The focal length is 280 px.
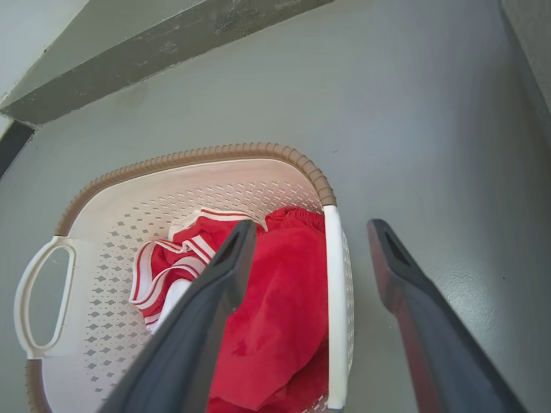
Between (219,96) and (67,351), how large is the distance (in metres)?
0.331

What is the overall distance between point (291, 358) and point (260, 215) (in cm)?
12.8

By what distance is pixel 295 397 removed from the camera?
0.601ft

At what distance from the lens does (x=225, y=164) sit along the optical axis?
219 mm

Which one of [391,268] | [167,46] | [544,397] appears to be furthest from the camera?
[167,46]

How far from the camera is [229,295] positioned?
0.083 metres

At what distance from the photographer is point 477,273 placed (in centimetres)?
21.5

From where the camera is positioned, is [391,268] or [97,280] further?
[97,280]

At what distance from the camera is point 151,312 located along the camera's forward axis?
0.282m

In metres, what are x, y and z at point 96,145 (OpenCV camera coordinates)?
(-0.294, -0.101, 0.482)

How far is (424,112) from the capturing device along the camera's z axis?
271 mm

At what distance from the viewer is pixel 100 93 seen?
515 millimetres

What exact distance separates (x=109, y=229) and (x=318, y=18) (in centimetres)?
35.9

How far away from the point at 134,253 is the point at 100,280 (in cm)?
3.8

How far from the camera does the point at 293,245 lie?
0.660 ft

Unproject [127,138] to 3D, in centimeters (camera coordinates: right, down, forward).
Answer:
(-23.0, -10.6, 45.4)

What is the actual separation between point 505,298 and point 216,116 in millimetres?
375

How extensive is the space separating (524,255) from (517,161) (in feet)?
0.268

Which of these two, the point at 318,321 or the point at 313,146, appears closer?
the point at 318,321

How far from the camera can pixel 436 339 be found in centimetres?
6.1

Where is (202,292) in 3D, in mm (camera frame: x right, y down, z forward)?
(-19, 23, 76)

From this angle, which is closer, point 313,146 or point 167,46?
point 313,146

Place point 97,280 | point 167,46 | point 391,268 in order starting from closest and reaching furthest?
1. point 391,268
2. point 97,280
3. point 167,46
